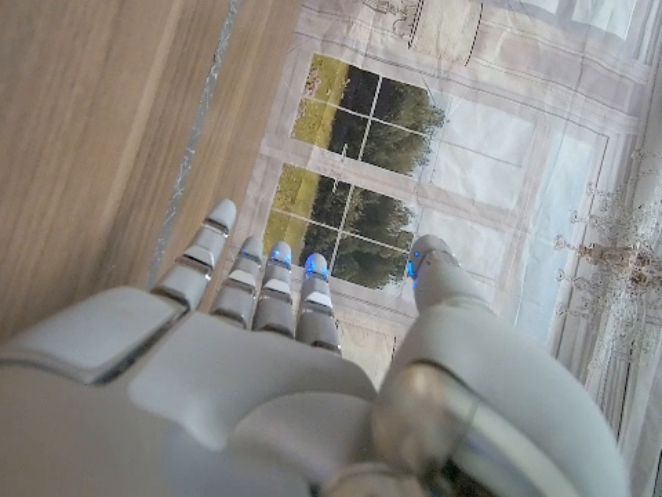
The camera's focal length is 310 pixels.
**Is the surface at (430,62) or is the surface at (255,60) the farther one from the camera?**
surface at (430,62)

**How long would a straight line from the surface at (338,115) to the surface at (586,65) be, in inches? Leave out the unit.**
18

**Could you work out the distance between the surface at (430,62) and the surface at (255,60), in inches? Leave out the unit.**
13

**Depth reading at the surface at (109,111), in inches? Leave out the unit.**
6

